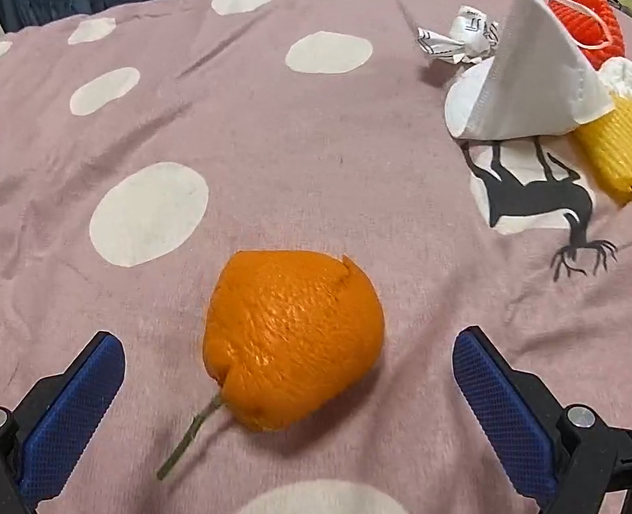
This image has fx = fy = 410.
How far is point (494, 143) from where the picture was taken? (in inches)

Its depth is about 8.1 in.

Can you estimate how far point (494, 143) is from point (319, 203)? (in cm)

roughly 10.5 cm

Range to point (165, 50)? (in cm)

Point (165, 50) sits about 32.7 cm away.

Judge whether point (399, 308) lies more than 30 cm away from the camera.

No

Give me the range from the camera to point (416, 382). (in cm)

Around 13.3 cm.

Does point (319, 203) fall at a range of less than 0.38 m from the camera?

Yes

